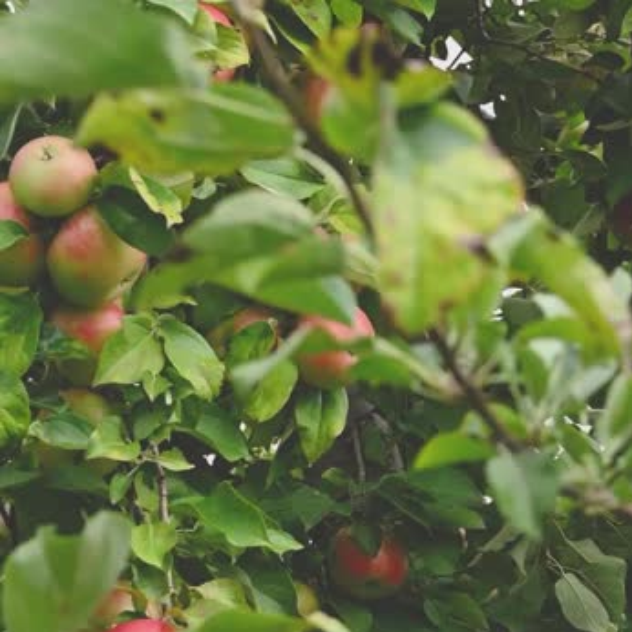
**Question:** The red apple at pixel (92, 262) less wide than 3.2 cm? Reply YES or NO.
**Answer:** NO

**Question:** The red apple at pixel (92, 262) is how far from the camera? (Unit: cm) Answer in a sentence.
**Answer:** Its depth is about 216.1 cm.

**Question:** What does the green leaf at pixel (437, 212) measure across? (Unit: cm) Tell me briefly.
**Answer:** Looks like 5.1 cm.

